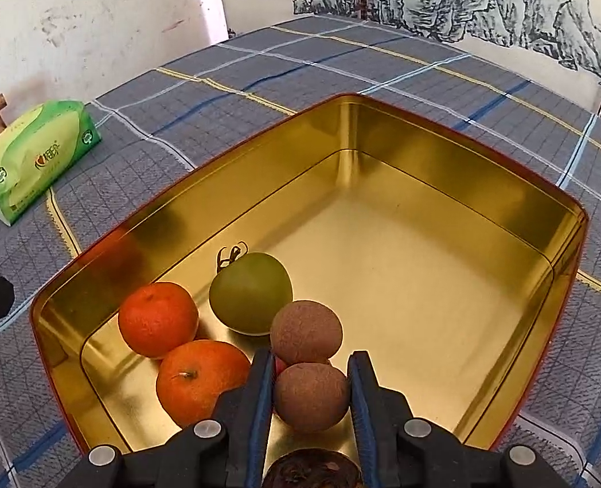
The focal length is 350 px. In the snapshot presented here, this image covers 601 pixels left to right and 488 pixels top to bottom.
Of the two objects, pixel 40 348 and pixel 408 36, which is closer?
pixel 40 348

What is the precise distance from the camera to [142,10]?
776 mm

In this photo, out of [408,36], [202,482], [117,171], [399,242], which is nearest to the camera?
[202,482]

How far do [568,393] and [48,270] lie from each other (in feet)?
1.089

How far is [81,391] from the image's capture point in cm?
13.0

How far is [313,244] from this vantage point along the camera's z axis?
202 millimetres

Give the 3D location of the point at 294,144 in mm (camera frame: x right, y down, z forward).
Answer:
(-4, -64, 218)

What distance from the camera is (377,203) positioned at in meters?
0.220

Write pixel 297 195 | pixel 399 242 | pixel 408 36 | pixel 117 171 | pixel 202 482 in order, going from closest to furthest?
pixel 202 482 < pixel 399 242 < pixel 297 195 < pixel 117 171 < pixel 408 36

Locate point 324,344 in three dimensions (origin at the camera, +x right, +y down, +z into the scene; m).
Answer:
(0.008, 0.034, 0.116)

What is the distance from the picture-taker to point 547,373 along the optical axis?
136 millimetres

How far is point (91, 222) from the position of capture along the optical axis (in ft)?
0.774

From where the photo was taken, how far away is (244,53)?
1.489 feet

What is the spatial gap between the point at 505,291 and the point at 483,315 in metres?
0.023

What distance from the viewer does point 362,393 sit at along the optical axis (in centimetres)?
9.1

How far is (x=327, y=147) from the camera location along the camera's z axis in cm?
24.2

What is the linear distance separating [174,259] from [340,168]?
129mm

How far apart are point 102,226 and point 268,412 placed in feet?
0.677

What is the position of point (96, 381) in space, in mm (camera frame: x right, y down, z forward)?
(-109, 70, 153)

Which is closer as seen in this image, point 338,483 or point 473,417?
point 338,483

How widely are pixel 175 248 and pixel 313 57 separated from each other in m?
0.343

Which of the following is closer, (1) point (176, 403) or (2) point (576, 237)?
(1) point (176, 403)

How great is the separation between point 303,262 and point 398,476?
0.141m
